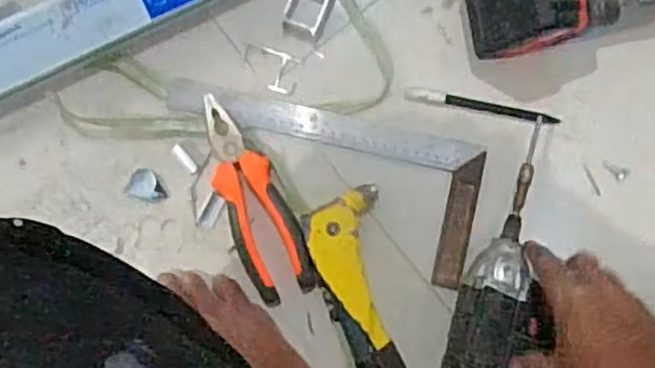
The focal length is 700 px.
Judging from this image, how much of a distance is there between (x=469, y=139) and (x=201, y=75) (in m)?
0.259

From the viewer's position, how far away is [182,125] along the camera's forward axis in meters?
0.661

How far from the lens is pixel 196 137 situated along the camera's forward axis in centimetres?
66.1

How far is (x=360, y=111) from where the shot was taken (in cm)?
66.2

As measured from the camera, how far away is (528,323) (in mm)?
600

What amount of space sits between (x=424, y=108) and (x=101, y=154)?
0.307m

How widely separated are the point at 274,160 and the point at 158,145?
108mm

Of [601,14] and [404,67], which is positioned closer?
[601,14]

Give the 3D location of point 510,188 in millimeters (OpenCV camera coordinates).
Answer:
(168, 4, 637)

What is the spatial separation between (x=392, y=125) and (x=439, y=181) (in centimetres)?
6.9

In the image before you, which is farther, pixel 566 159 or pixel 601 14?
pixel 566 159

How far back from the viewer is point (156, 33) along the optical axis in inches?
25.60

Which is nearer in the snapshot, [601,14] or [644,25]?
[601,14]

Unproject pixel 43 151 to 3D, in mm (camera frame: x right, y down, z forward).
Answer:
(-267, -31, 671)

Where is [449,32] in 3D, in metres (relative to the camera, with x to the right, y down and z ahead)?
(0.118, -0.145, 0.660)

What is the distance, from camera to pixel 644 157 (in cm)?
65.5

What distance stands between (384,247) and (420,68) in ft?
0.569

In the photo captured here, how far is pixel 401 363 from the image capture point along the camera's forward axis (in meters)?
0.651

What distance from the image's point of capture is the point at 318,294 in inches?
25.79

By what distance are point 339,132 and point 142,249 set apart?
217mm

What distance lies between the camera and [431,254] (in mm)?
657
